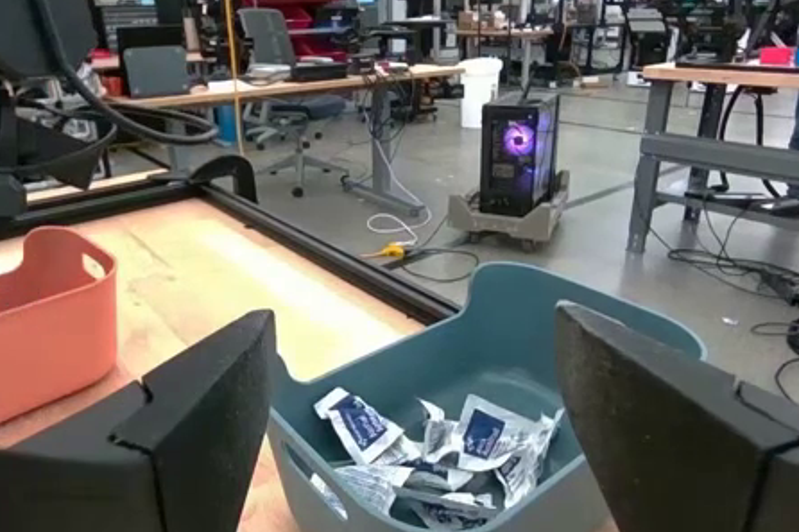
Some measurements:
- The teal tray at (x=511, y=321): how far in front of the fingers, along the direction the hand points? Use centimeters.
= 24
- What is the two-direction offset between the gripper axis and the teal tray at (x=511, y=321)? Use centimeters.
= 9 right, 13 down
